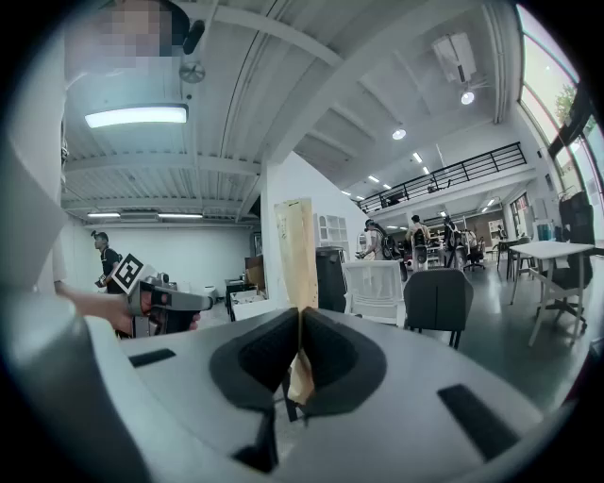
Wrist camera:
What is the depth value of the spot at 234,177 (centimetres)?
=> 245.0 cm
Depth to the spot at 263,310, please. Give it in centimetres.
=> 125.8 cm
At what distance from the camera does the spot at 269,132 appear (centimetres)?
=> 158.8 cm
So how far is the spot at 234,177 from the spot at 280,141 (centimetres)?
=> 143.3 cm
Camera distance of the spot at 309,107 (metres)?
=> 1.016 m
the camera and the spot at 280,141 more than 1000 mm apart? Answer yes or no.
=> Yes
